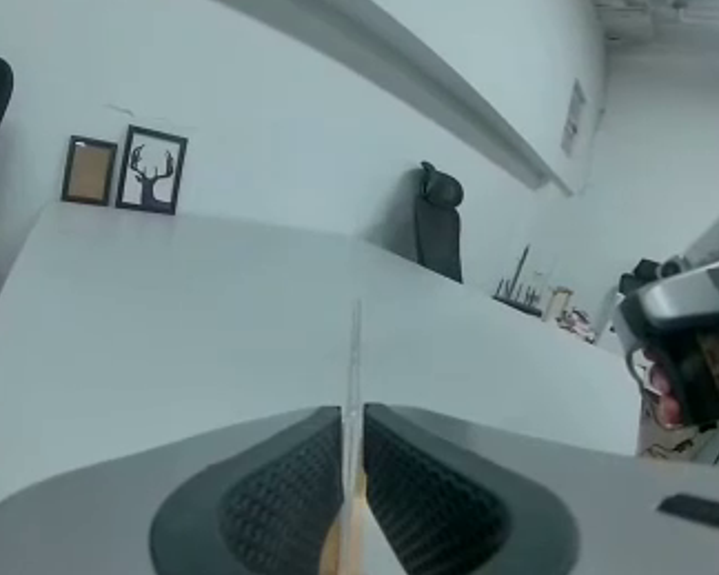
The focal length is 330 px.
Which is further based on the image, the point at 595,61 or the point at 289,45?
the point at 595,61

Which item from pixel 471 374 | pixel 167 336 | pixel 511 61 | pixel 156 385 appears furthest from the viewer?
pixel 511 61

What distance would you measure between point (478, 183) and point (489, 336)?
1293 millimetres

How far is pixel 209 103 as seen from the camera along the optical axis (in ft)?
2.333

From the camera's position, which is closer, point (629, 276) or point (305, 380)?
point (305, 380)

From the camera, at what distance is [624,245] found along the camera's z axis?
7.584 feet

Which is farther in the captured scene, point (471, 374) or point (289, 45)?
point (289, 45)

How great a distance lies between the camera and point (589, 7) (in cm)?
167.6

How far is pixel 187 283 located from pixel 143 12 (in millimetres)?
646

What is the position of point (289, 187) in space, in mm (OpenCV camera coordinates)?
(-209, -296, 954)

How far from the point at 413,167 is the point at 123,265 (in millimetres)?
1123

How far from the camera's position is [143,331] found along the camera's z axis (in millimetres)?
300

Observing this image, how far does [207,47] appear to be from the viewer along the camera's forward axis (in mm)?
644

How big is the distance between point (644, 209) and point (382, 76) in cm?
251.5

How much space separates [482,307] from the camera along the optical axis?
765 millimetres

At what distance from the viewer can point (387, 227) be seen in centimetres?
130.2

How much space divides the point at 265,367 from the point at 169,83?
0.721 meters

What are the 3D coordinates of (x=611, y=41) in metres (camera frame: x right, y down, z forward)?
(2.274, -2.140, 2.103)

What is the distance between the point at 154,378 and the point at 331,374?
169 millimetres

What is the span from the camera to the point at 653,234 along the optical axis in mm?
2146

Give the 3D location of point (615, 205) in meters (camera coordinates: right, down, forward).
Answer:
(2.133, -0.641, 2.337)

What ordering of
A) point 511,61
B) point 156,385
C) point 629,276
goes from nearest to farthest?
point 156,385, point 511,61, point 629,276

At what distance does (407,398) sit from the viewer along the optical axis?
33.7 centimetres
